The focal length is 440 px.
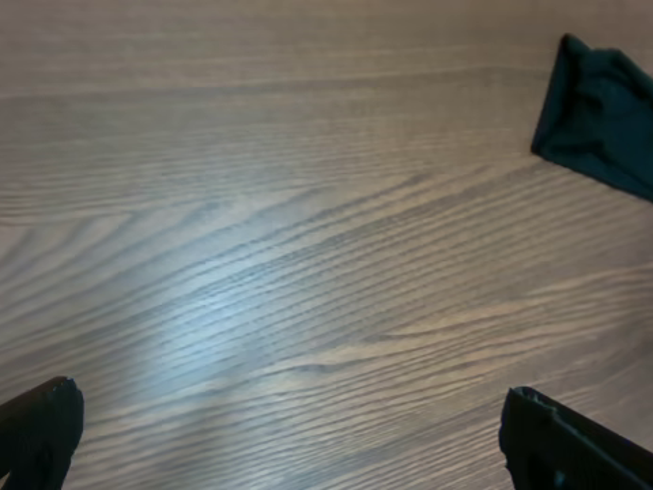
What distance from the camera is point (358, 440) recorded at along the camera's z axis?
0.308 m

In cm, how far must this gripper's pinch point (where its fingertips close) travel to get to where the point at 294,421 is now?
21.7

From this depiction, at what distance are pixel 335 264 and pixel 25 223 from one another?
0.209m

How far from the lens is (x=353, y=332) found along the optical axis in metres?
0.327

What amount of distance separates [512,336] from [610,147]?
23.6cm

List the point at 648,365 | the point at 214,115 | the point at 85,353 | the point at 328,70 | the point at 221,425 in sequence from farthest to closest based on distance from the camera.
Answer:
the point at 648,365, the point at 328,70, the point at 214,115, the point at 221,425, the point at 85,353

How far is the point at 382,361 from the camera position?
1.084ft

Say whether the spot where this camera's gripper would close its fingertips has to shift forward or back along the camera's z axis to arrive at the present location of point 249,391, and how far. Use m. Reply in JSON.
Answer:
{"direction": "forward", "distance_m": 0.193}

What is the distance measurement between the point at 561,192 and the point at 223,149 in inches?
12.96

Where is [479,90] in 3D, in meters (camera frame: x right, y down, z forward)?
(0.148, -0.150, 0.439)

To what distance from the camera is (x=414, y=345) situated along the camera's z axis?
1.128ft

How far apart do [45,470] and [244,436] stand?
21.6 cm

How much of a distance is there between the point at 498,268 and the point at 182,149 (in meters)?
0.279

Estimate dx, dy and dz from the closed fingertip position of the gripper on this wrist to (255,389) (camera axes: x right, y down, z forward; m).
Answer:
(-0.040, 0.062, 0.195)

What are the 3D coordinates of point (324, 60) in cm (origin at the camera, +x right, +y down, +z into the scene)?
(-0.2, -15.7, 37.7)

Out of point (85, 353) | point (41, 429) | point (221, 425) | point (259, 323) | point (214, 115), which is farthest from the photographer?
point (214, 115)

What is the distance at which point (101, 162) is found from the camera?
0.940 ft

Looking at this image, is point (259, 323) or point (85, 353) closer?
point (85, 353)

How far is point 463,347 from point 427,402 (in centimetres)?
5.4

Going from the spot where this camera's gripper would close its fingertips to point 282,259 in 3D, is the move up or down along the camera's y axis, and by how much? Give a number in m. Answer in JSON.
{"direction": "up", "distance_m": 0.024}

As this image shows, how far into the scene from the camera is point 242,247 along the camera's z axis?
0.310 meters

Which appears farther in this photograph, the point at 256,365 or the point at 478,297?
the point at 478,297

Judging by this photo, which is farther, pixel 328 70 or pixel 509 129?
pixel 509 129

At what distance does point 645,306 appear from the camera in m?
0.452

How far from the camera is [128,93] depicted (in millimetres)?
305

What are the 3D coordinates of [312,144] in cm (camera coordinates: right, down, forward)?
(-1.2, -8.0, 35.2)

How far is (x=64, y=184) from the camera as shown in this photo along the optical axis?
10.79 inches
